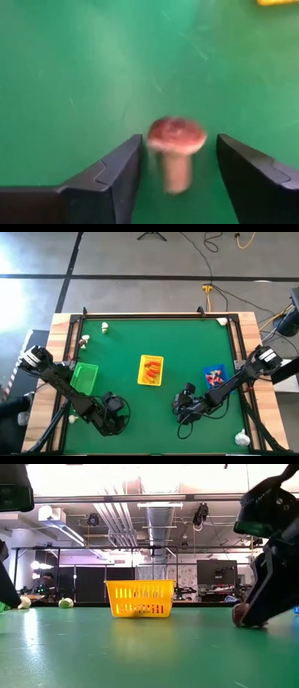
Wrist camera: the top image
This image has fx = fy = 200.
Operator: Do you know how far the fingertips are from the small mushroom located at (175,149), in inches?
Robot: 0.4in.
